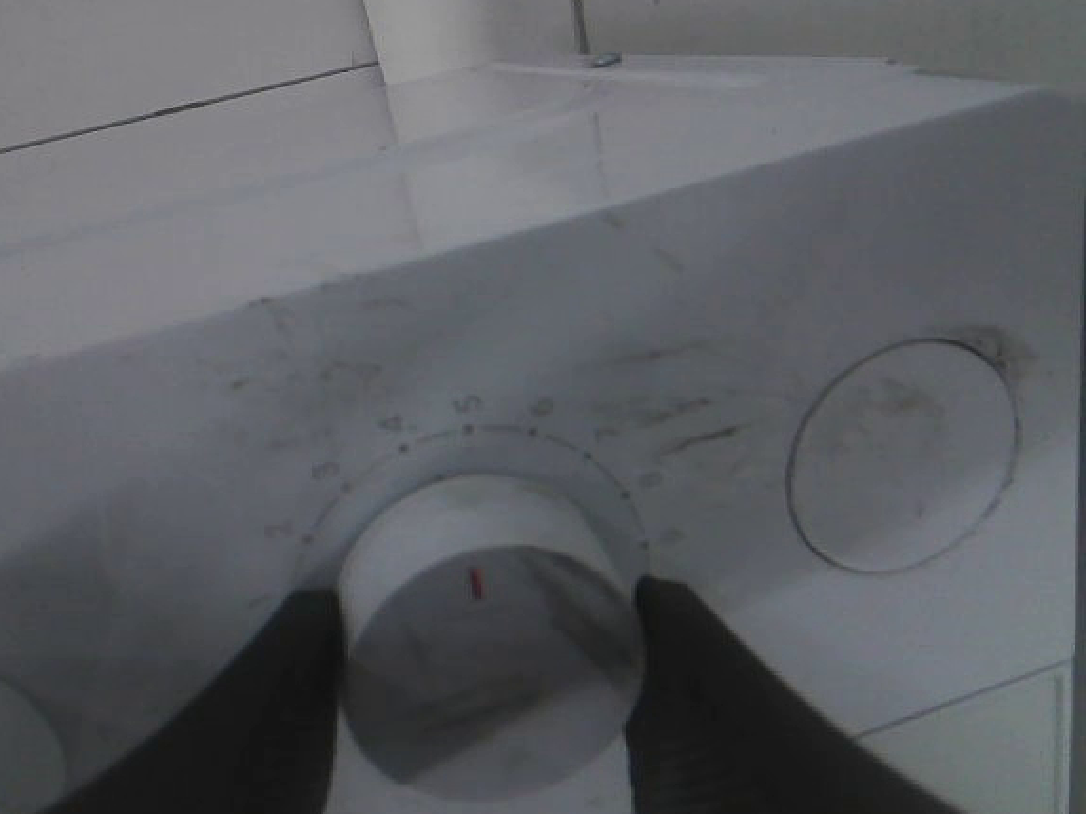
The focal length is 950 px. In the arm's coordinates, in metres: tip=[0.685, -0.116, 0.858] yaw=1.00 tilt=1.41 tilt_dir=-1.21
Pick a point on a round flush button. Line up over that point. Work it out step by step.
Round flush button: at (906, 457)
Where the gripper would land: (478, 655)
Error right in the picture ≈ -0.011 m, after correcting for the viewing angle (in raw pixels, the point is right of the landing spot)
Error up in the picture ≈ -0.006 m, after correcting for the viewing angle (in raw pixels, the point is above the landing spot)
Picture right, in the arm's axes = (cos(yaw), sin(yaw)) = (cos(1.00), sin(1.00)) = (0.540, 0.841)
Picture up, in the arm's axes = (-sin(yaw), cos(yaw)) = (-0.841, 0.540)
Move = error right · picture right + error up · picture up = -0.011 · (0.540, 0.841) + (-0.006) · (-0.841, 0.540) = (-0.001, -0.012) m
Goal = tip + move = (0.685, -0.116) + (-0.001, -0.012) = (0.684, -0.128) m
Length of the move = √((-0.001)² + (-0.012)²) = 0.012 m
Lined up to begin with (within 0.02 m)? 0.012 < 0.02, so yes
